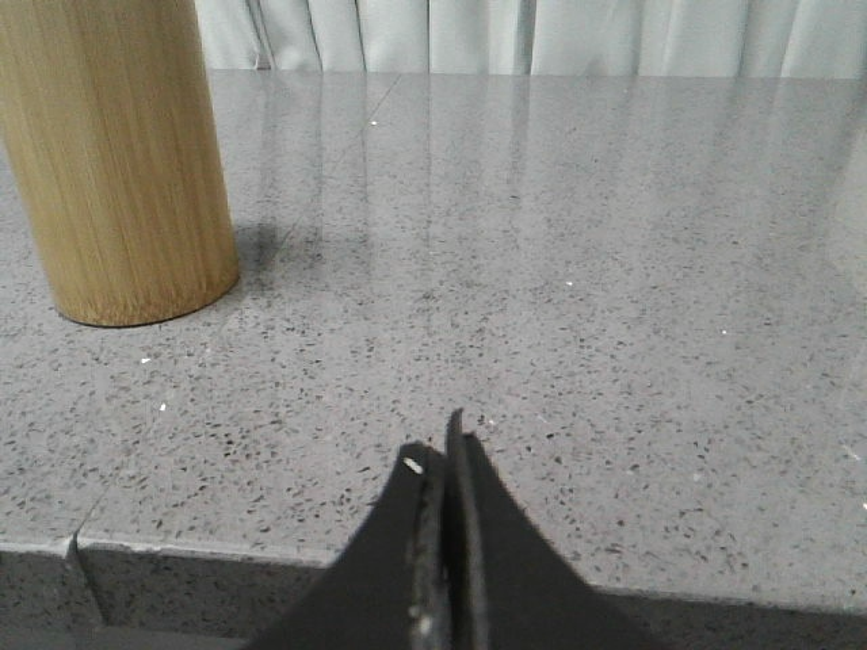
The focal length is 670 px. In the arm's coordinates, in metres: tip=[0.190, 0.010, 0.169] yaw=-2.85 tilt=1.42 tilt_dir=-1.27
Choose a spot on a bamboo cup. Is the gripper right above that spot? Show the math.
Bamboo cup: at (106, 118)
Spot straight below the gripper: below the image
Gap right in the image ≈ -0.119 m
Gap up in the image ≈ 0.159 m
Image right, in the arm's axes = (cos(yaw), sin(yaw)) = (cos(-2.85), sin(-2.85)) = (-0.958, -0.287)
Image up, in the arm's axes = (-sin(yaw), cos(yaw)) = (0.287, -0.958)
Move = gap right × image right + gap up × image up = -0.119 × (-0.958, -0.287) + 0.159 × (0.287, -0.958) = (0.160, -0.118) m
New position = tip + move = (0.190, 0.010) + (0.160, -0.118) = (0.350, -0.108) m
Length of the move = √(0.160² + (-0.118)²) = 0.199 m
Lined up (within 0.02 m)? 0.199 ≥ 0.02, so no
